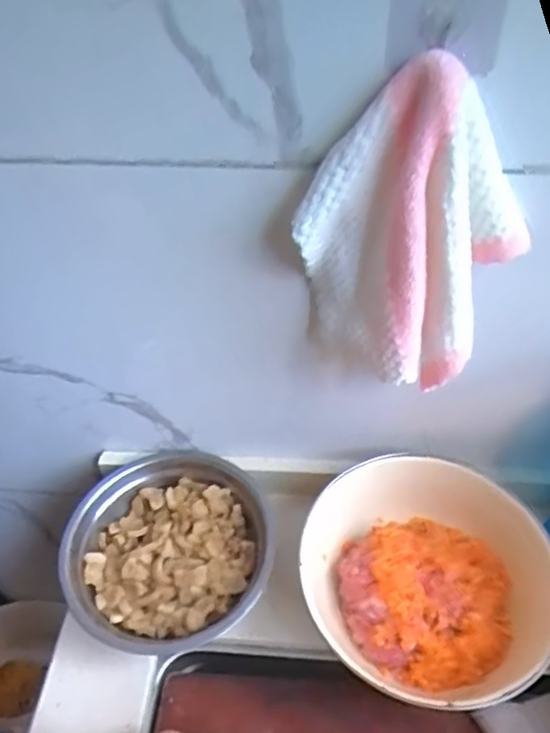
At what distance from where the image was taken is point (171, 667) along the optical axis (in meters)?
0.494

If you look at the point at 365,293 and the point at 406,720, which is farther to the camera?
the point at 406,720

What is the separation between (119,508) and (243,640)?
168 mm

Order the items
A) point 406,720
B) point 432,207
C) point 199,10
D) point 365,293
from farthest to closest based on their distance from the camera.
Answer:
point 406,720 > point 365,293 > point 432,207 > point 199,10

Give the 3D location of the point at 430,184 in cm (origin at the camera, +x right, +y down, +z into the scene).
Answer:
(8.5, -9.9, 31.2)

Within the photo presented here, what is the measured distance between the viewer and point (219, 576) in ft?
1.627

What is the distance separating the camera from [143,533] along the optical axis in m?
0.526

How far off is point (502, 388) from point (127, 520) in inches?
14.01

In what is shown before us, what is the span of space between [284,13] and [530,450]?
0.428 meters

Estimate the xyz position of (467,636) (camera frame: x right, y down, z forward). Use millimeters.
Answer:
(153, 214, 453)

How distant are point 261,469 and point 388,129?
0.355 metres

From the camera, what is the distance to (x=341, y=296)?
389 mm

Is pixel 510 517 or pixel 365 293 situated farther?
pixel 510 517

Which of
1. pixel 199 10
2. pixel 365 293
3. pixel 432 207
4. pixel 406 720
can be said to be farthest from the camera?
pixel 406 720

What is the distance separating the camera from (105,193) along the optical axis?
0.390m

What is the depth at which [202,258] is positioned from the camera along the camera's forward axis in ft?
1.575

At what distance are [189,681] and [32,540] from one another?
1.125 feet

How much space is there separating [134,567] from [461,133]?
42.3 cm

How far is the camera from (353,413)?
53.7 cm

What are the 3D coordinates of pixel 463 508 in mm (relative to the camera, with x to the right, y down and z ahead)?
(172, 129, 521)

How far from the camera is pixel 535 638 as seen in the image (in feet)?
1.408

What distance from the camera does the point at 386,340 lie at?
37.0 cm

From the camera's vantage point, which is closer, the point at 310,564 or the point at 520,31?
the point at 520,31
